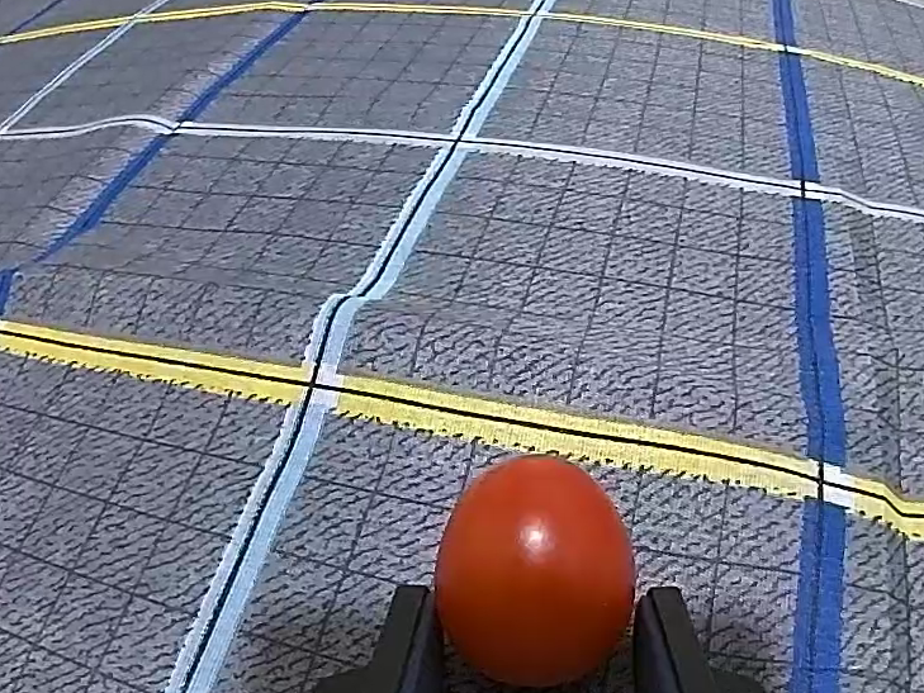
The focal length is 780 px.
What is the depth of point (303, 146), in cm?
22.5
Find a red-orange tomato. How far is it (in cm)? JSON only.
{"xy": [536, 573], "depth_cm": 10.3}
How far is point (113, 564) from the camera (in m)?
0.134
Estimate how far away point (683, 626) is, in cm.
10.3
